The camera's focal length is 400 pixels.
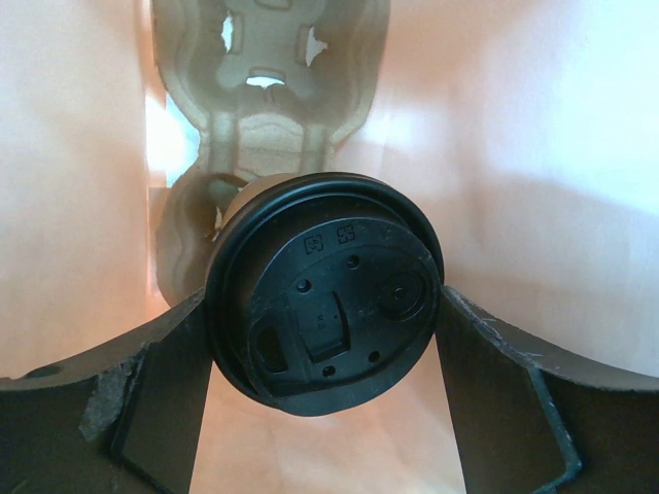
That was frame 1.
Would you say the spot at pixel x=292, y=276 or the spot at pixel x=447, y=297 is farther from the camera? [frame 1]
The spot at pixel x=447, y=297.
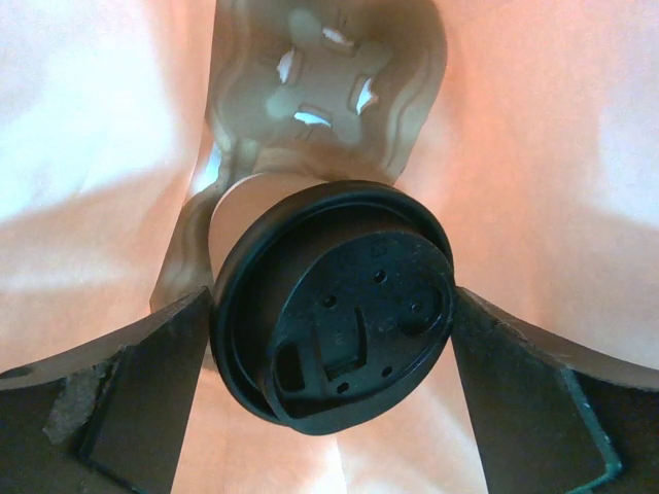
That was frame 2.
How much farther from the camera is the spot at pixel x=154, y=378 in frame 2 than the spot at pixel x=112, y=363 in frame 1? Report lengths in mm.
23 millimetres.
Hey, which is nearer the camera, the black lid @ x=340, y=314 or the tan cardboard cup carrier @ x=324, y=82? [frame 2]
The black lid.
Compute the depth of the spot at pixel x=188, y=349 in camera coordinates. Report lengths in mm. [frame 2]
~124 millimetres.
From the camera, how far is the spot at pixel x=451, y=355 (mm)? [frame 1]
~126 millimetres.
